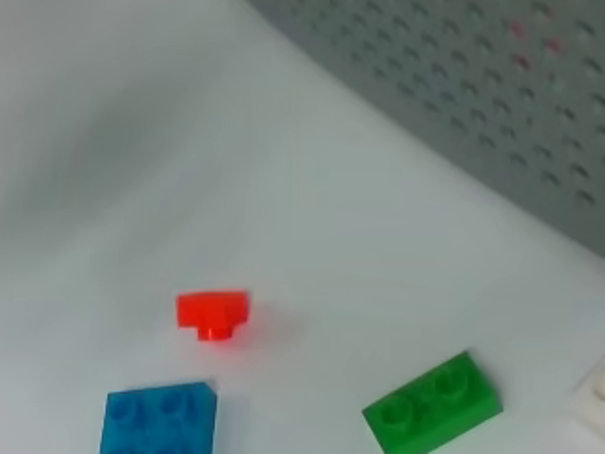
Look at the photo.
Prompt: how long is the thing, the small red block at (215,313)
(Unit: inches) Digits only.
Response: 0.8

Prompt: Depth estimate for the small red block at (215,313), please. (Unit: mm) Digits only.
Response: 325

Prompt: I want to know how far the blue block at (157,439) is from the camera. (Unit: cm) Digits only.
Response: 31.3

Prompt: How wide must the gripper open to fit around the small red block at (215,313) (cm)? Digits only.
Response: 1.4

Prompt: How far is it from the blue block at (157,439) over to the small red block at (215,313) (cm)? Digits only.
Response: 4.0

